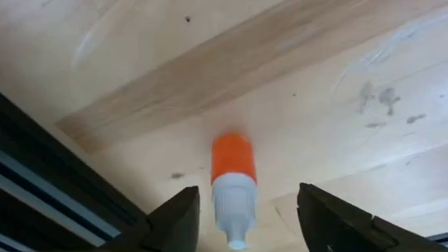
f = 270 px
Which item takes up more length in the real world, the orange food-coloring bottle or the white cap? orange food-coloring bottle
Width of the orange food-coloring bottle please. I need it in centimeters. 1.7
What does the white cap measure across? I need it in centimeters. 1.5
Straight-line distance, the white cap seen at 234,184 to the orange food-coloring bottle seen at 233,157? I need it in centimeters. 1.3
